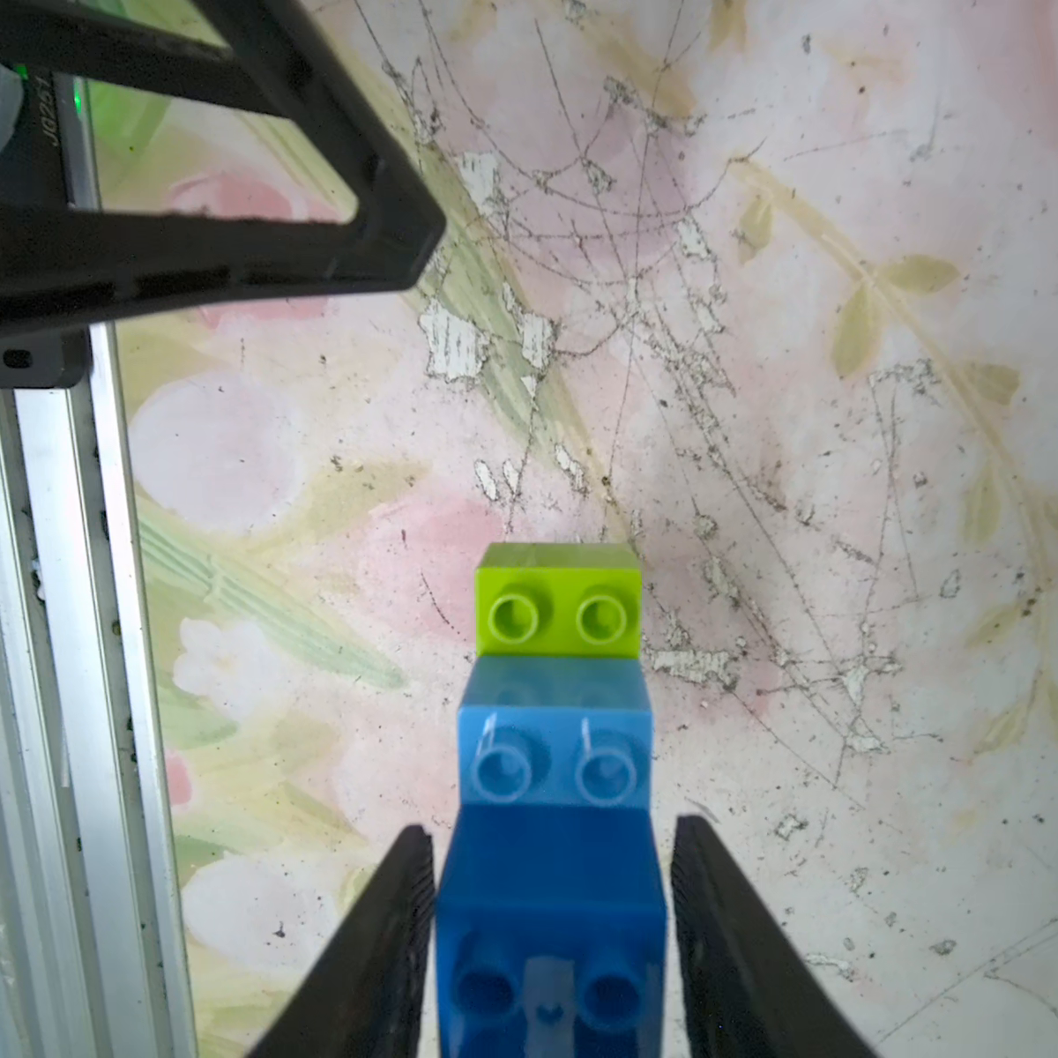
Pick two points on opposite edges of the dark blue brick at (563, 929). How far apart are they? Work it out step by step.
Actual size ≈ 3.1 cm
Endpoints: (436, 929), (666, 929)
Size in the image = 666 - 436 = 230 px
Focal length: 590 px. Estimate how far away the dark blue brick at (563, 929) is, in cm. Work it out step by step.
Distance = focal length * actual size / size in the image = 590 * 3.1 / 230 = 8.0 cm
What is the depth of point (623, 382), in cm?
21.6
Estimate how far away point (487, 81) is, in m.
0.20
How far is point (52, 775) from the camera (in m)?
0.25
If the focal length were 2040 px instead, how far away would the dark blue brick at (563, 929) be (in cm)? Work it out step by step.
Distance = focal length * actual size / size in the image = 2040 * 3.1 / 230 = 27.5 cm
